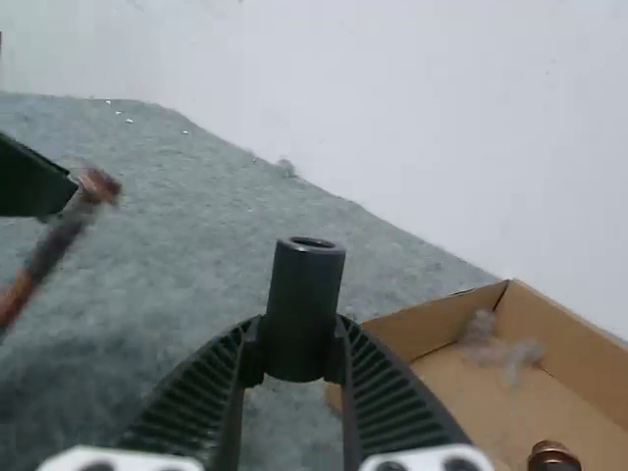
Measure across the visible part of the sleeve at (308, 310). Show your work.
Real size ≈ 1.9 cm
Endpoints: (266, 304), (335, 314)
Apparent size = √((335 - 266)² + (314 - 304)²) = 70 px
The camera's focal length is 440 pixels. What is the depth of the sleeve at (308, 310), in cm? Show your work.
Depth = focal length · real size / apparent size = 440 · 1.9 / 70 = 11.9 cm
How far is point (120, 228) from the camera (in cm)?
30.6
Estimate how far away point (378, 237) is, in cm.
43.8
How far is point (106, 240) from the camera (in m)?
0.28
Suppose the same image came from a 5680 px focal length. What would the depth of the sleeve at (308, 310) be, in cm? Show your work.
Depth = focal length · real size / apparent size = 5680 · 1.9 / 70 = 154.2 cm
